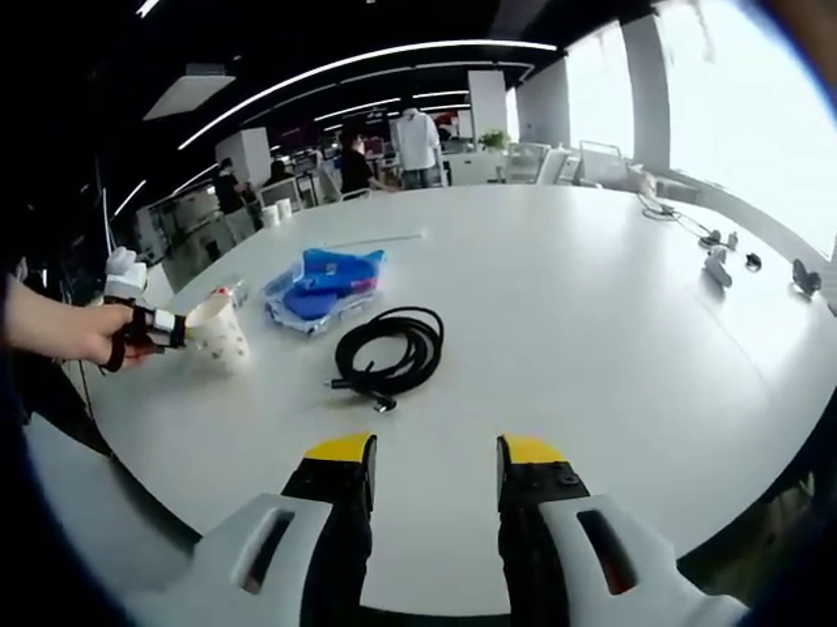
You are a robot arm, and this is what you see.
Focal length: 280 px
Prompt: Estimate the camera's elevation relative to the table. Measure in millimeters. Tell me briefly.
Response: It's 185 mm up.

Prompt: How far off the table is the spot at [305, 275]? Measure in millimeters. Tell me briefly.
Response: It's 30 mm up.

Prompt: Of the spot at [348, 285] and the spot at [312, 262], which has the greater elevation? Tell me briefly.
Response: The spot at [312, 262] is higher.

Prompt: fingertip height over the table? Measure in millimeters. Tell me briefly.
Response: I'd estimate 65 mm.

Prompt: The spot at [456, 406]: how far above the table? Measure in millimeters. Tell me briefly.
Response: Its height is 0 mm.

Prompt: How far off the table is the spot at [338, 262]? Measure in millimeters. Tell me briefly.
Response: It's 36 mm up.

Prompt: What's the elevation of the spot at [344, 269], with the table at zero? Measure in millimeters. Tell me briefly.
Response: Its height is 26 mm.

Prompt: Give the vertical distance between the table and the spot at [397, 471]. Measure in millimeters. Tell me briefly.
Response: Its height is 0 mm.

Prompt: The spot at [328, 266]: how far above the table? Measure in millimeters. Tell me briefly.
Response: Its height is 35 mm.

